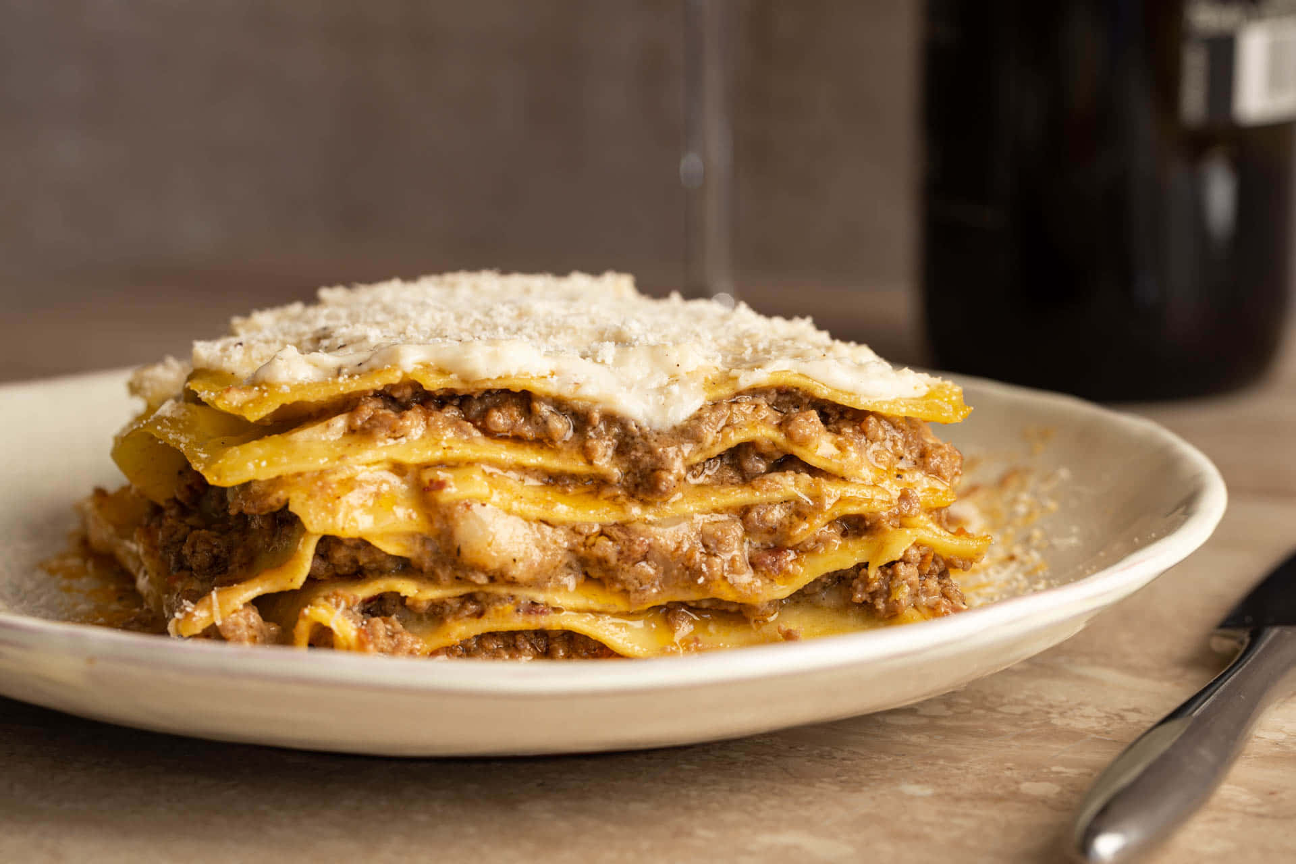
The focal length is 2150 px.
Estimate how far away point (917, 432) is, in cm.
32.8
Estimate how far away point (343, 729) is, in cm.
25.6
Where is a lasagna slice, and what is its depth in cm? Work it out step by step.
Pixel: (532, 480)
Endpoints: (97, 493), (953, 480)
Span in the image = √((953 − 97)² + (493 − 480)²) = 856 px
Actual span ≈ 12.3 cm
Depth = focal length × actual span / span in the image = 2150 × 12.3 / 856 = 30.9 cm
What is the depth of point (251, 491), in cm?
29.9
